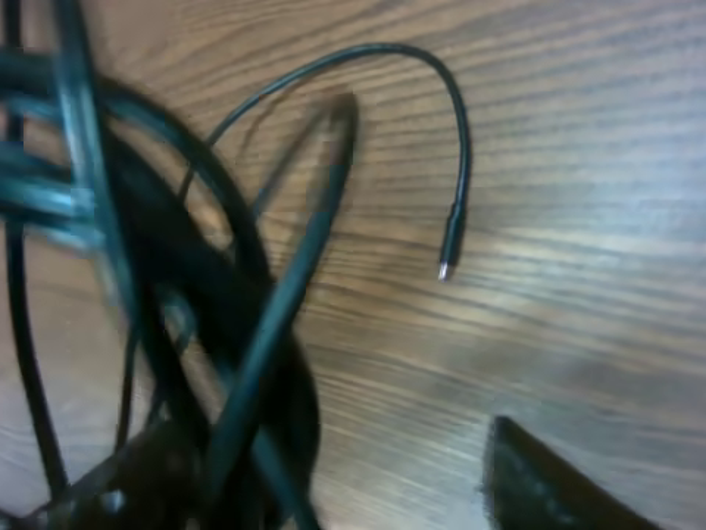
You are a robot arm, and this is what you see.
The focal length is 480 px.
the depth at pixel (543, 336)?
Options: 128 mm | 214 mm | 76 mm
214 mm
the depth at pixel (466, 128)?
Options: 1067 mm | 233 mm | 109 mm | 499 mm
233 mm
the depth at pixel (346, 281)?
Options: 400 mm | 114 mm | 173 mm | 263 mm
263 mm
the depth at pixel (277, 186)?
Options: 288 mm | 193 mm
288 mm
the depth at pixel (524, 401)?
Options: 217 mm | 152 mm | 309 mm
217 mm
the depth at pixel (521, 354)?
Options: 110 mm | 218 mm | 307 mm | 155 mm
218 mm
